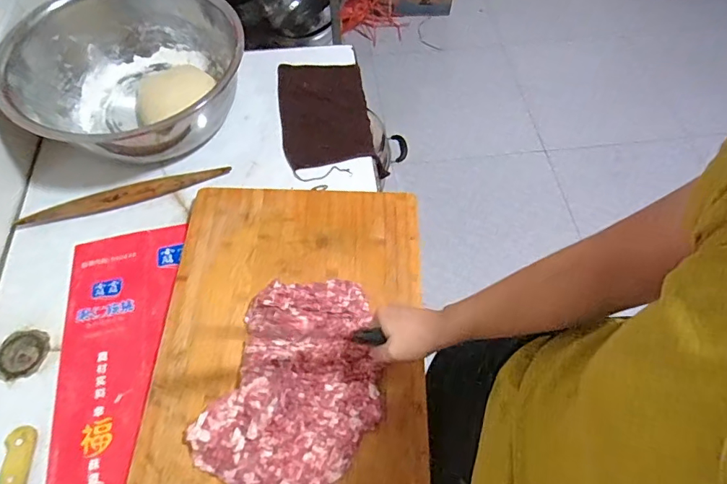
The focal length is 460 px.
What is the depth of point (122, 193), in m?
0.76
